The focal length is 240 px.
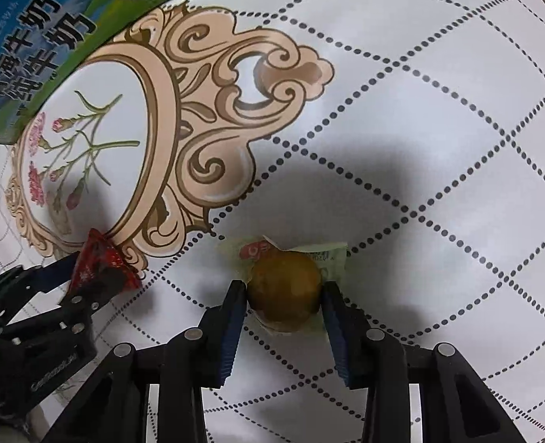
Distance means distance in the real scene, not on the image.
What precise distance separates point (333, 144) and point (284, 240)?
4.8 cm

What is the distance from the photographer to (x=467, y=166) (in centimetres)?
7.8

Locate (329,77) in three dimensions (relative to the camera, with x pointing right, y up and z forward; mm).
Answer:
(23, 61, 88)

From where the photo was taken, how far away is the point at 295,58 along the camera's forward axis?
0.089 metres

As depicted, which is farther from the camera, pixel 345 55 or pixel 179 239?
pixel 179 239

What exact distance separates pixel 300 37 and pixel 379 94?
0.141ft

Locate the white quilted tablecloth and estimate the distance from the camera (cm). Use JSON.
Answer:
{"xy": [423, 134], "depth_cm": 8.2}

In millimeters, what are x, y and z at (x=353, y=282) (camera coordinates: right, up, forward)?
(38, -29, 109)

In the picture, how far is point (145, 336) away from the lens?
147mm

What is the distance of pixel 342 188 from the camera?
0.329 feet

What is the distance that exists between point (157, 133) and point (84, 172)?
0.064 metres

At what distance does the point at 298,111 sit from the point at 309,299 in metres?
0.080

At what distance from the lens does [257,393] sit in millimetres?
132

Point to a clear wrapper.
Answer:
(284, 291)

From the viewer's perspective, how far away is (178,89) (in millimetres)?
105

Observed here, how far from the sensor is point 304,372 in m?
0.122

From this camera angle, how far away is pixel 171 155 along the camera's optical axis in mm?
115

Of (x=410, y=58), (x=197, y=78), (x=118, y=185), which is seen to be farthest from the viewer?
(x=118, y=185)

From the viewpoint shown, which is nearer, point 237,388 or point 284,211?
point 284,211
